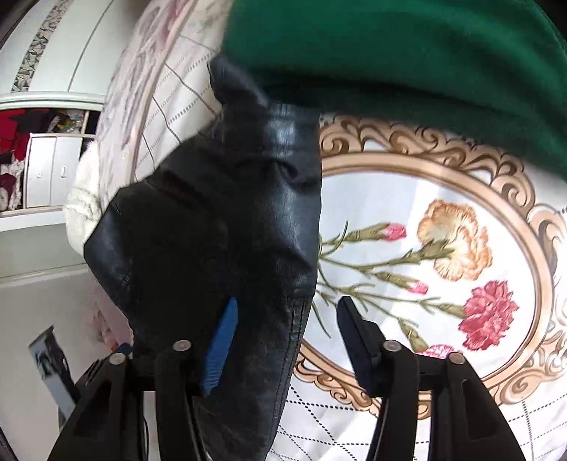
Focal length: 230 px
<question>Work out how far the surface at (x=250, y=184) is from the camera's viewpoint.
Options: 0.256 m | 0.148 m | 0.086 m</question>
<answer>0.148 m</answer>
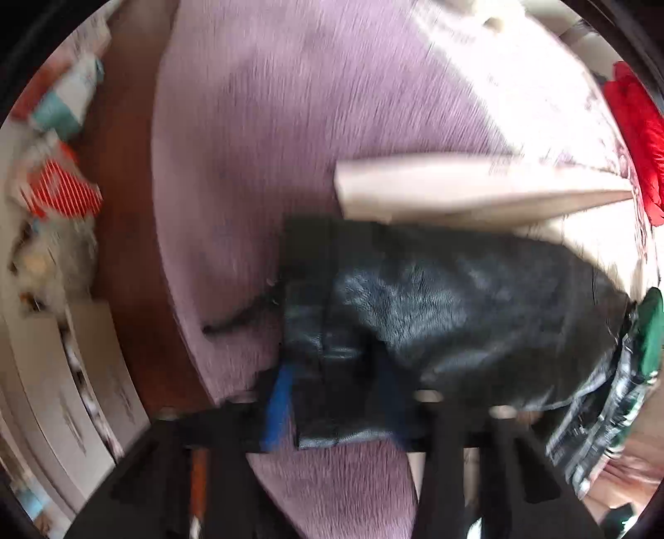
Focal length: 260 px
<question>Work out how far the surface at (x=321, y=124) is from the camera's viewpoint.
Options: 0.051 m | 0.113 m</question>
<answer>0.113 m</answer>
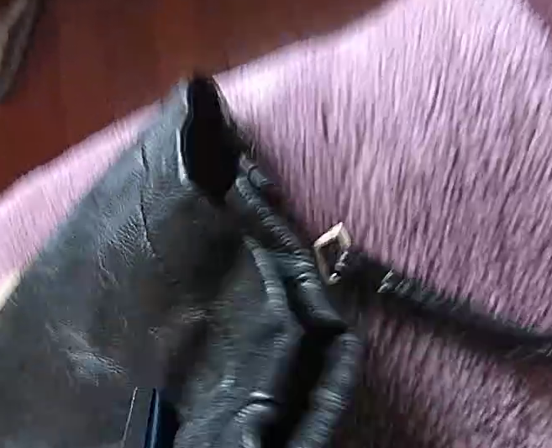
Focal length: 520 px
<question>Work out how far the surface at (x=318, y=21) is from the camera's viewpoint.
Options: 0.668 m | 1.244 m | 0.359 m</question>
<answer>0.668 m</answer>
